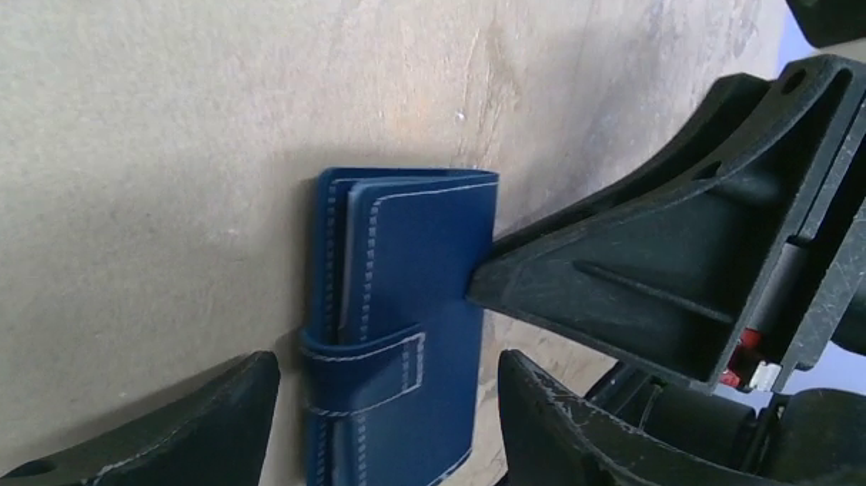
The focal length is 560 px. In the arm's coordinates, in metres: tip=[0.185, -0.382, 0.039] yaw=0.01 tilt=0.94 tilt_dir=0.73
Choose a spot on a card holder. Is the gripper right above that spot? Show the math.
Card holder: at (404, 295)
Spot straight below the gripper: (369, 356)
Error right in the image ≈ 0.015 m
Error up in the image ≈ 0.014 m
Image right, in the arm's axes = (cos(yaw), sin(yaw)) = (cos(0.01), sin(0.01)) = (1.000, 0.010)
Image up, in the arm's axes = (-sin(yaw), cos(yaw)) = (-0.010, 1.000)
Move = error right × image right + error up × image up = 0.015 × (1.000, 0.010) + 0.014 × (-0.010, 1.000) = (0.015, 0.014) m
Goal = tip + move = (0.185, -0.382) + (0.015, 0.014) = (0.200, -0.368) m
Length of the move = √(0.015² + 0.014²) = 0.021 m
Lined up (within 0.02 m)? 0.021 ≥ 0.02, so no
